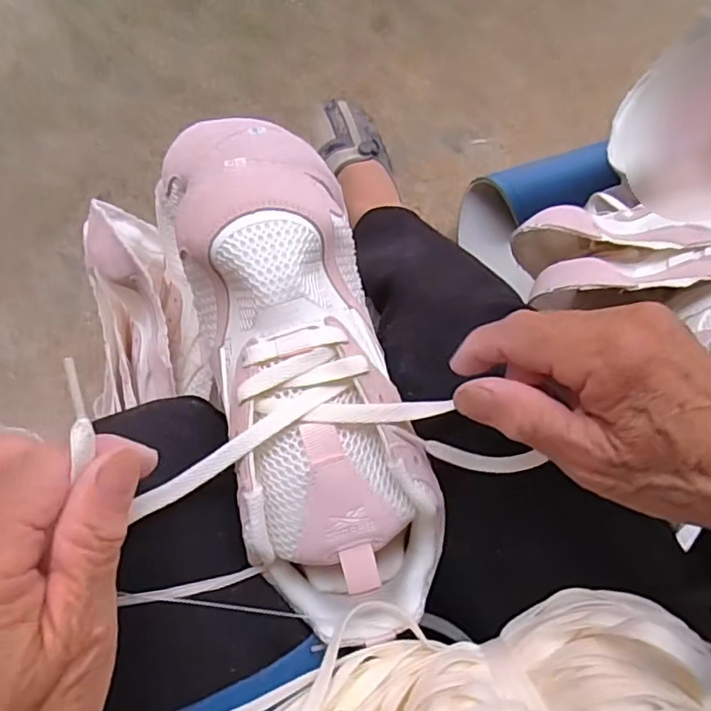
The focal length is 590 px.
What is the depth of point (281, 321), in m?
0.26
